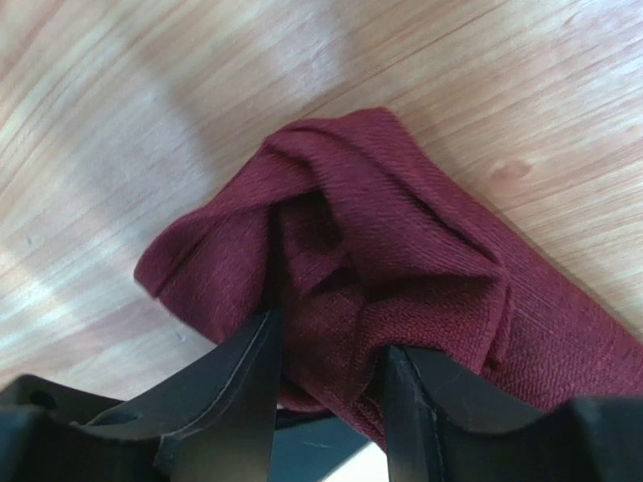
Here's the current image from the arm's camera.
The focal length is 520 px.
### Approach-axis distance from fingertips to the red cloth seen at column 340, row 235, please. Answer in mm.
10

